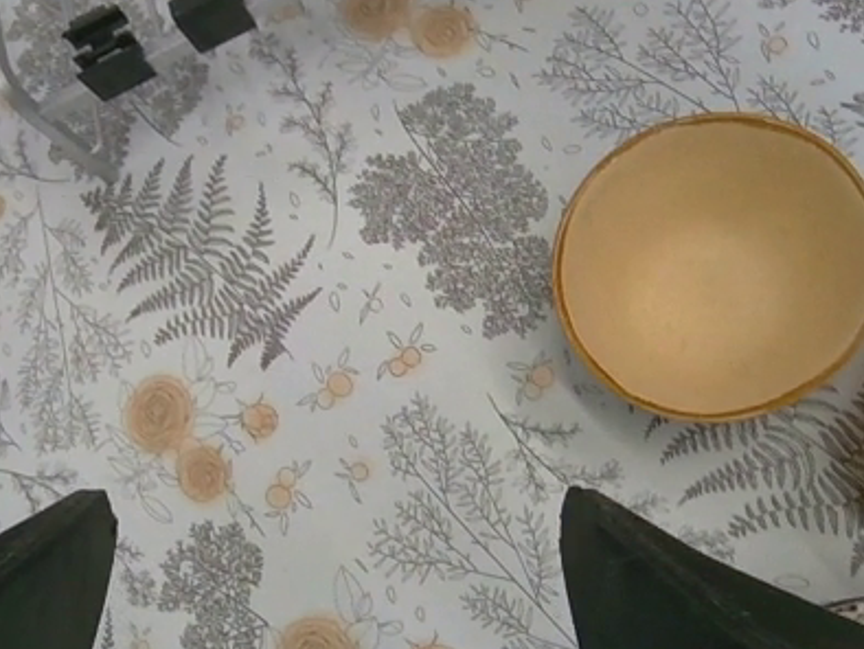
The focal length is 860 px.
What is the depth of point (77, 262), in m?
0.47
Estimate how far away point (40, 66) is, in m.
0.51
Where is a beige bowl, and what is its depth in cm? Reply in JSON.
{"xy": [724, 255], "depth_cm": 35.3}
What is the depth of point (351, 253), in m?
0.42
